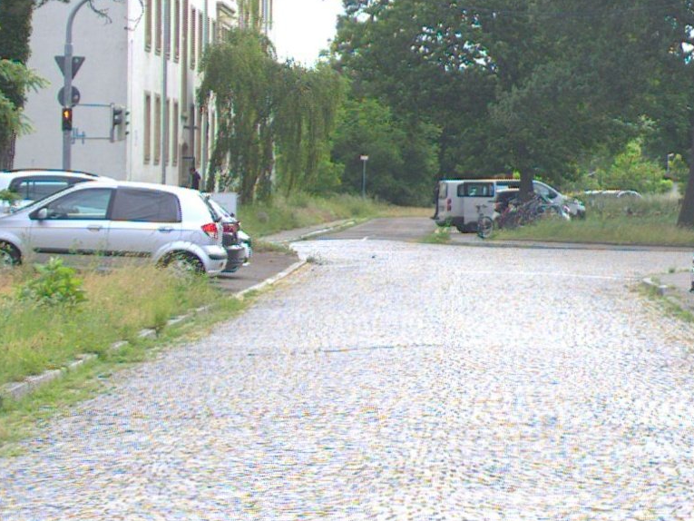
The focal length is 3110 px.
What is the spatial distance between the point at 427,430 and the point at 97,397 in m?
4.44

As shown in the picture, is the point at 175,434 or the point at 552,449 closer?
the point at 552,449

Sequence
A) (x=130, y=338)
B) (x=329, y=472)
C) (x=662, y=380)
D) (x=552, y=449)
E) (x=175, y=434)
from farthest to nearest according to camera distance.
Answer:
(x=130, y=338)
(x=662, y=380)
(x=175, y=434)
(x=552, y=449)
(x=329, y=472)

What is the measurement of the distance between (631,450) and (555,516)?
387 cm

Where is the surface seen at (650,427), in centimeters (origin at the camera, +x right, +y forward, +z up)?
(198, 2029, -109)

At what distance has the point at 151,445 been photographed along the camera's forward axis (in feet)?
61.7

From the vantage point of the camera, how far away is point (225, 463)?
17229 millimetres

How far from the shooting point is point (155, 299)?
112ft

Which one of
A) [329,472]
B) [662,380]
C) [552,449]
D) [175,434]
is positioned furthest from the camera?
[662,380]

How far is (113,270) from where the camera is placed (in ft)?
115

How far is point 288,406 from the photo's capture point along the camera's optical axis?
21.6 meters

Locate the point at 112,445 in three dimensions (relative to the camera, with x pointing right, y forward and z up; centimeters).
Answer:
(-142, 1897, -111)

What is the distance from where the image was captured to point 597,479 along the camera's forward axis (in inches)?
652

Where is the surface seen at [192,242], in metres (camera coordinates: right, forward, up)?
(-2.10, 42.61, 0.23)

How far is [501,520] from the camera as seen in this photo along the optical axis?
14371 mm

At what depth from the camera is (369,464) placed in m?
17.0

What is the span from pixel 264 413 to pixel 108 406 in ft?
5.44

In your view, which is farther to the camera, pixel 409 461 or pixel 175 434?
pixel 175 434

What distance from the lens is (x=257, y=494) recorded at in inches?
621

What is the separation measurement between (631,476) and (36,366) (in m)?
7.64

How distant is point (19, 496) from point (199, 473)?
1178 mm

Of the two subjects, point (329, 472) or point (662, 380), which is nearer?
point (329, 472)

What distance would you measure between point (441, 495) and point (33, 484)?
2305 mm
